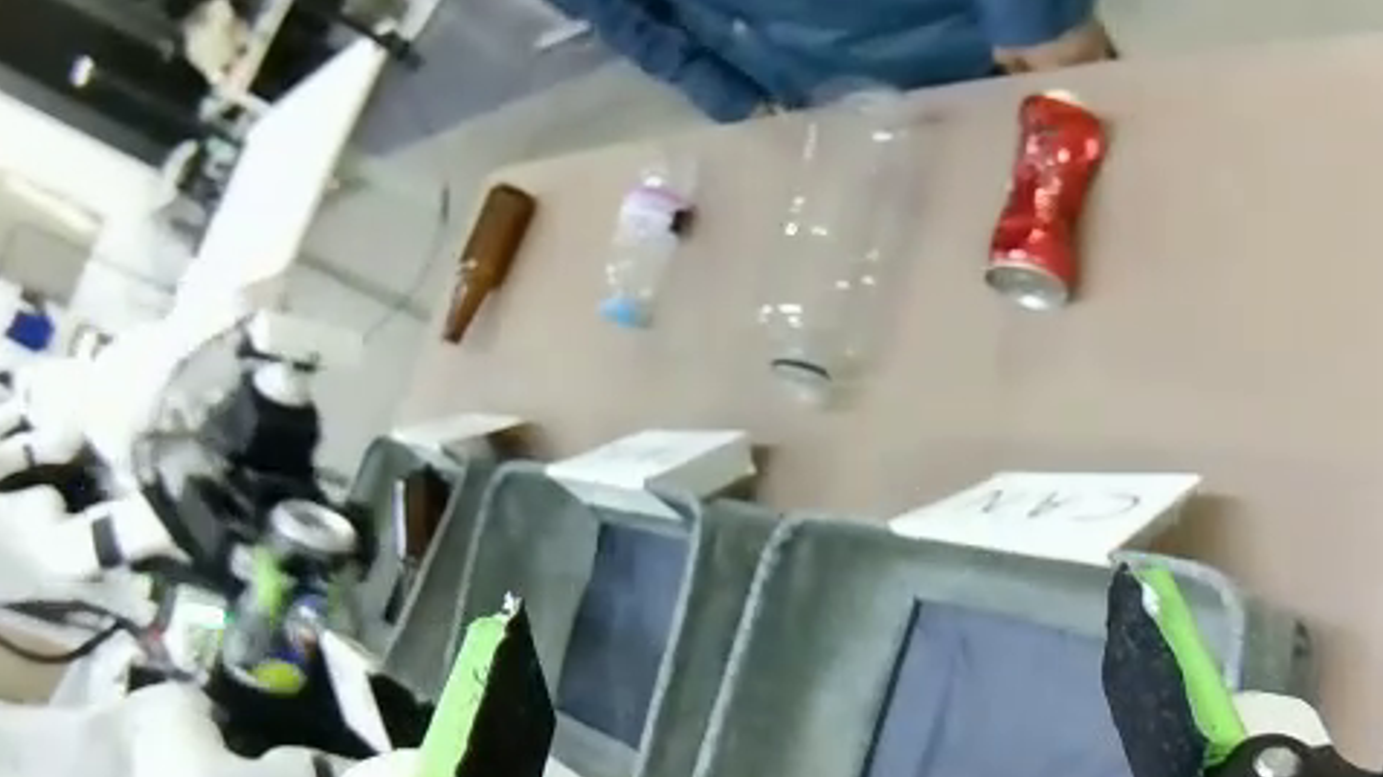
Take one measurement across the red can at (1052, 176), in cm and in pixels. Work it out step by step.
True size ≈ 13.7 cm
Opposite edges: (1025, 306), (1070, 94)
Size in the image = √((1070 - 1025)² + (306 - 94)²) = 217 px
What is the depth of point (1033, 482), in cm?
54.5
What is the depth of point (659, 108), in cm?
267.0
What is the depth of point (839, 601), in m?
0.60
